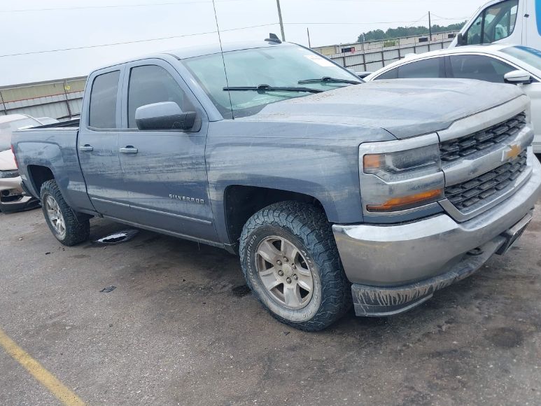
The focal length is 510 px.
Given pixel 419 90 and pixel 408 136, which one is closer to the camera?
pixel 408 136

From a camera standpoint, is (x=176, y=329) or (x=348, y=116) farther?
(x=176, y=329)

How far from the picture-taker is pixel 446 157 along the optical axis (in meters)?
2.77

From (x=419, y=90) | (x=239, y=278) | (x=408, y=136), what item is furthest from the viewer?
(x=239, y=278)

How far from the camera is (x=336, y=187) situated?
278 cm

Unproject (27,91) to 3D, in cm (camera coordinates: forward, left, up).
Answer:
(2480, 1179, 542)

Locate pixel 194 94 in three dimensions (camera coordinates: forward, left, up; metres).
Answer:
(3.71, 0.55, 0.79)

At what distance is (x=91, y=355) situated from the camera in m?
3.49

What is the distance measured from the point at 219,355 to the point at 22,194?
687 centimetres

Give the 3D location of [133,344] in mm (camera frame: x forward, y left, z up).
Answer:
(3560, 959, -991)

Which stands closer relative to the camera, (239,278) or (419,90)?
(419,90)

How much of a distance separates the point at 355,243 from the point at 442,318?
0.97 meters

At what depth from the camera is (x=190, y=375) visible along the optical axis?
3.07 meters

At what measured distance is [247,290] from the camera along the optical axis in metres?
4.14

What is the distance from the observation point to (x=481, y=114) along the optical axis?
297 centimetres

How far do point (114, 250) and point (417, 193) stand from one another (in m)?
4.09

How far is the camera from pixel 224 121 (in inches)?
136

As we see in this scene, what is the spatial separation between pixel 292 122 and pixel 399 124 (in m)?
0.64

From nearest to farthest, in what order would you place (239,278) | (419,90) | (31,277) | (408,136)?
(408,136) < (419,90) < (239,278) < (31,277)

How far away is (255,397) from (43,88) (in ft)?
86.2

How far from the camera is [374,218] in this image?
2.72 m

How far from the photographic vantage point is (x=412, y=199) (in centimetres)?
267

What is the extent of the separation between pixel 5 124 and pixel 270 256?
8370 mm
